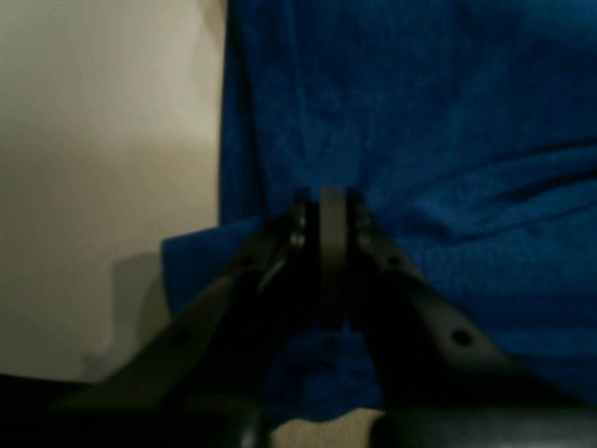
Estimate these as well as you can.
The range from the camera to the spot at (354, 89) is 5 inches.
The t-shirt at (479, 124) sits 5 inches from the camera.
Depth comparison of the spot at (459, 323) and the spot at (460, 158): the farther is the spot at (460, 158).
Comparing the spot at (260, 270) with the spot at (173, 107), the object at greater depth is the spot at (173, 107).
The spot at (564, 135) has a depth from the camera of 5 inches.
The spot at (295, 176) sits 5 inches from the camera.
